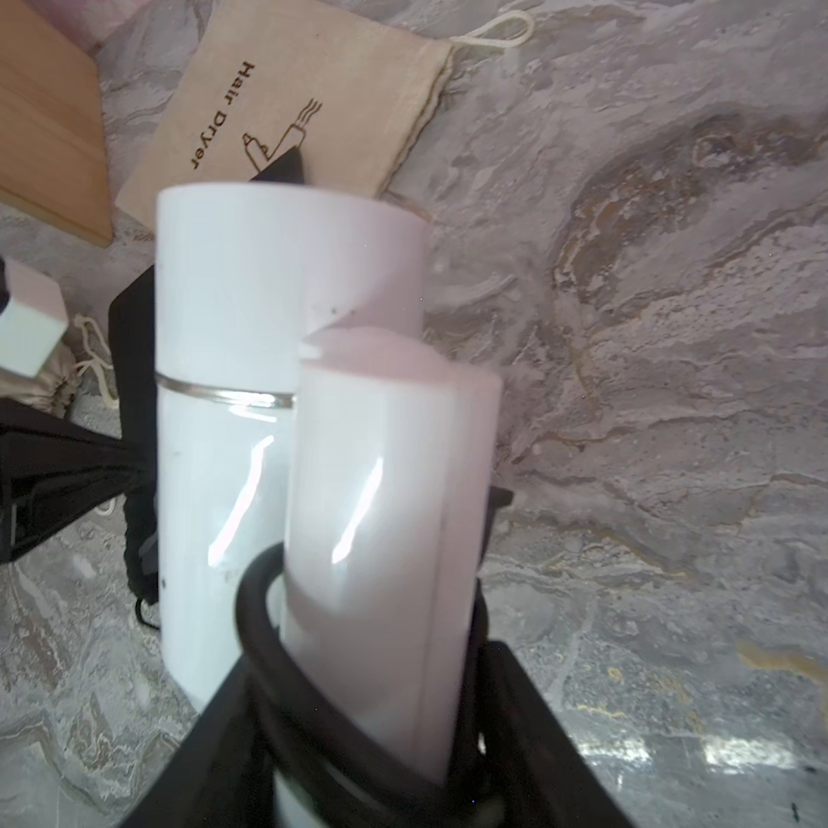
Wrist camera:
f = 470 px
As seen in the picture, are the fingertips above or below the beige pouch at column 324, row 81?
The fingertips appear below the beige pouch at column 324, row 81 in the picture.
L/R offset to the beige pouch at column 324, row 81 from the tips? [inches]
Looks like 1.4 inches to the left.
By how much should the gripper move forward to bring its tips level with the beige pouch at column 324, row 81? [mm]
Roughly 338 millimeters ahead of the tips.
